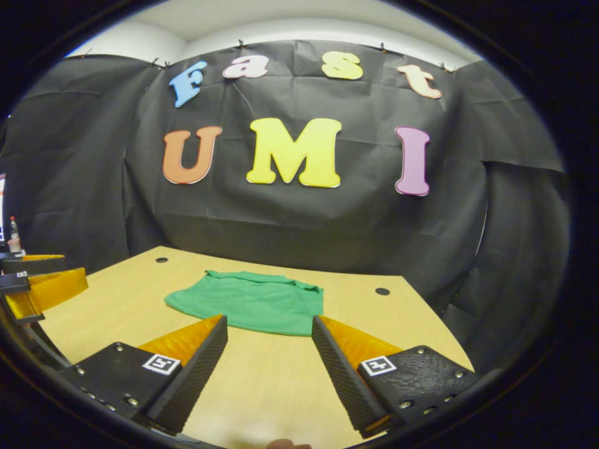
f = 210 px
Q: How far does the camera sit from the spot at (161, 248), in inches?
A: 30.5 inches
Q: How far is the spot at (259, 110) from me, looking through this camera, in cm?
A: 70.1 centimeters
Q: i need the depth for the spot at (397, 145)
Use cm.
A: 68.0 centimeters
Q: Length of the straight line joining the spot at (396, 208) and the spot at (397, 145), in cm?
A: 29.0 centimeters
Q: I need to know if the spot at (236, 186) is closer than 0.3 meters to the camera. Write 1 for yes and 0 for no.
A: 0
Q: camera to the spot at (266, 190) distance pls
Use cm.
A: 72.0 centimeters
